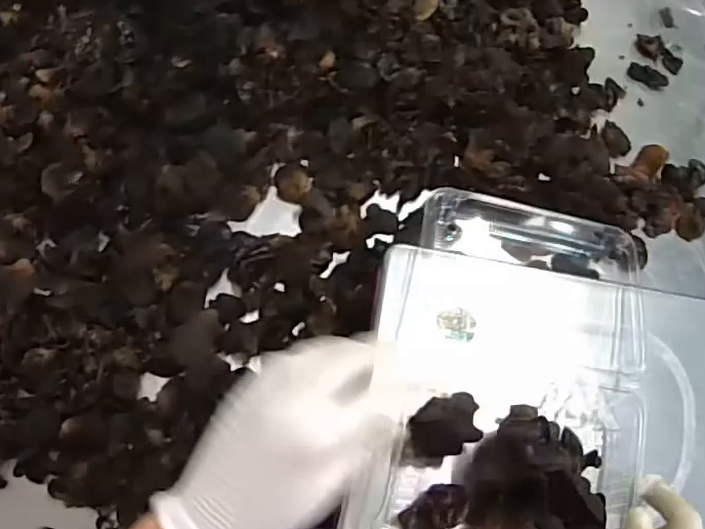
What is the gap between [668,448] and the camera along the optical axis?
16.56 inches

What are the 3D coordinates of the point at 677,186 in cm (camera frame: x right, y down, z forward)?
(36.5, -7.7, 63.1)

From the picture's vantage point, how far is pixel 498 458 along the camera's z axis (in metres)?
0.370

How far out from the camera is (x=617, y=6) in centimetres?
79.9

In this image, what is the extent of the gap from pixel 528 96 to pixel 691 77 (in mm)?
303

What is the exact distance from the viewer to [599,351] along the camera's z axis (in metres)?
0.444

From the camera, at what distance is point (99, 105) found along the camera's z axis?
1.845ft

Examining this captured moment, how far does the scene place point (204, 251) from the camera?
528 mm

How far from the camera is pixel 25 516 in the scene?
1.406 ft

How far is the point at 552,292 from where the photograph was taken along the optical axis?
461 millimetres

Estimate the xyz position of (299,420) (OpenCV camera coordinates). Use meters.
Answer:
(-0.024, 0.074, 0.292)

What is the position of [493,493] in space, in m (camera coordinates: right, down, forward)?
(0.089, 0.140, 0.362)

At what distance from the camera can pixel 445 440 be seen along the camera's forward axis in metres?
0.374
